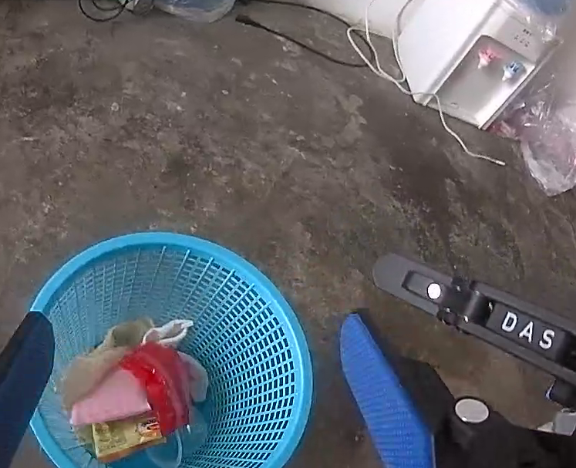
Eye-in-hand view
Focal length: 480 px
If I'm looking through this camera, how far away is point x=509, y=257? Measure in cm. Answer in a sentence. From the viewpoint of this photo, point x=509, y=257 is 101.1 cm away.
Measure the straight-line distance from point x=40, y=59 to point x=509, y=257. Measure in cm. Answer in a sentence. The straight-line distance between point x=40, y=59 and point x=509, y=257 is 106.5 cm.
Please tell me the depth of point x=412, y=126 as seen from the camera. Measure in cm. Answer in a sentence. Point x=412, y=126 has a depth from the camera of 109.2 cm.
